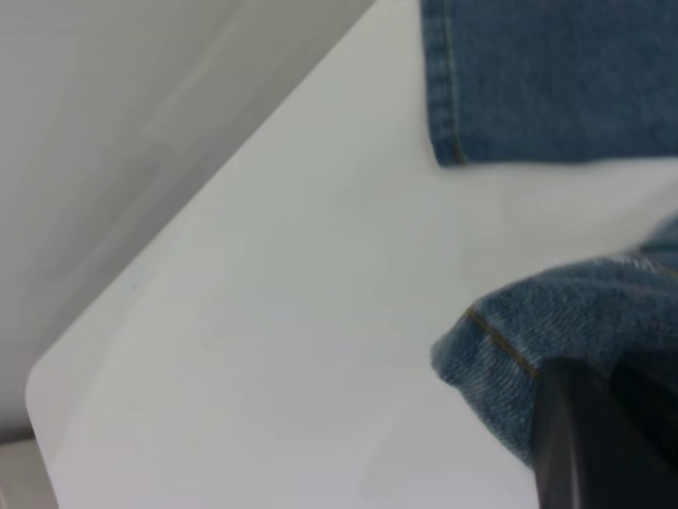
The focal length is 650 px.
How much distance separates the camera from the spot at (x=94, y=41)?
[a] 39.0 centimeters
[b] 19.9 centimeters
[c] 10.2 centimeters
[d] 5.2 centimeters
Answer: a
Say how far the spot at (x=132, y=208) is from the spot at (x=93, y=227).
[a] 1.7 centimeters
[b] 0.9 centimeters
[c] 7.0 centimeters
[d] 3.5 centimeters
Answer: d
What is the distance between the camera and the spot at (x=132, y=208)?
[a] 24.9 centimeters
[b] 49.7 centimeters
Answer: b
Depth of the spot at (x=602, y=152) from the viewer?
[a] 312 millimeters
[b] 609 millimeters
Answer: a
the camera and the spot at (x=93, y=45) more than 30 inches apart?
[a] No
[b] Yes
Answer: a
